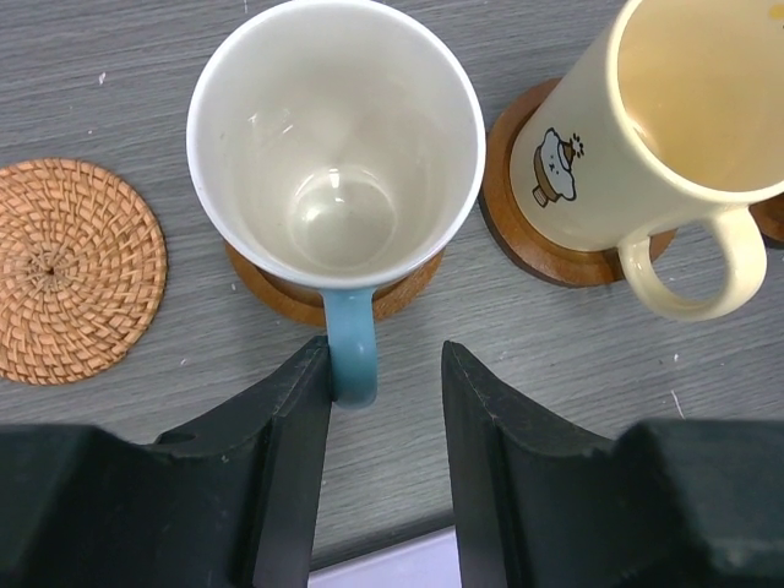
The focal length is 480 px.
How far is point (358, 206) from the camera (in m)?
0.23
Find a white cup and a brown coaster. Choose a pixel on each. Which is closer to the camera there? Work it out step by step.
White cup: at (336, 128), depth ≈ 18.6 cm
Brown coaster: at (82, 250), depth ≈ 22.3 cm
Compare the depths: 18.6 < 22.3
Closer: white cup
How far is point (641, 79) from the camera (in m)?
0.20
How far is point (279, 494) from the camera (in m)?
0.08
